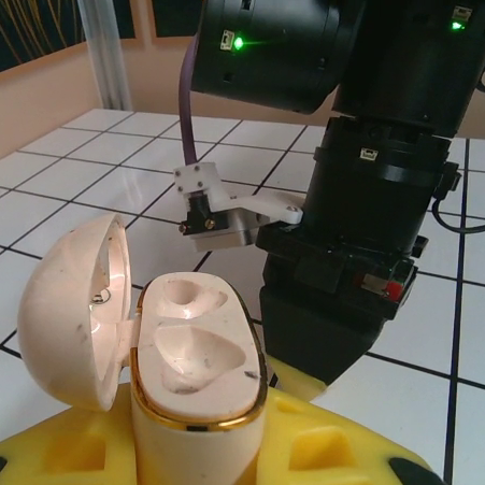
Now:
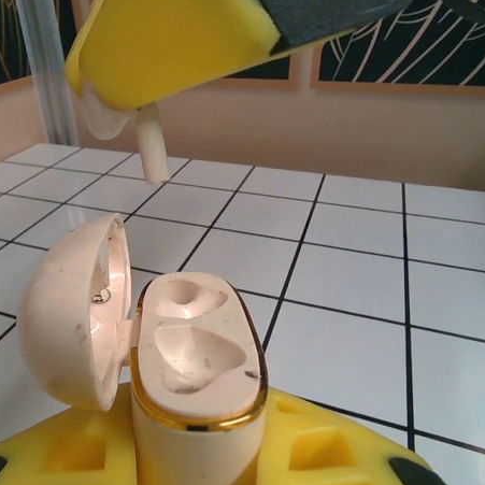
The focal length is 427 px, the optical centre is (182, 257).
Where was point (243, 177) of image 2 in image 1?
[295, 137]
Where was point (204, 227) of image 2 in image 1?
[254, 186]
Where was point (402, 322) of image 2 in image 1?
[453, 278]
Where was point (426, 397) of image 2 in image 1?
[471, 350]
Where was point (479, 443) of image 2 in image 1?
out of view
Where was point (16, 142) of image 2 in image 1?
[73, 108]
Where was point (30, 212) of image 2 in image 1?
[87, 174]
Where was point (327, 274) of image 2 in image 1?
hidden
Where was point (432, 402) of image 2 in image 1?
[478, 355]
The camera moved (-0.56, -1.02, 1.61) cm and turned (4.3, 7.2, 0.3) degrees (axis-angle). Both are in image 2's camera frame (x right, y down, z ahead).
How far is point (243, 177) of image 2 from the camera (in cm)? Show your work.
In image 1: (295, 137)
Lens distortion: small
With the camera's turn undone = (295, 137) rotated by (-4.3, -7.2, -0.3) degrees = (237, 173)
Shift in x = 237 - 243 = -6 px, too small to triangulate
Depth ≈ 59.1 cm
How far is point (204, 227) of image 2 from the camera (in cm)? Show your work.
In image 1: (254, 186)
Lens distortion: small
With the camera's turn undone = (254, 186) rotated by (-4.3, -7.2, -0.3) degrees = (199, 219)
Shift in y = 219 - 227 = -8 px, too small to triangulate
Depth ≈ 47.8 cm
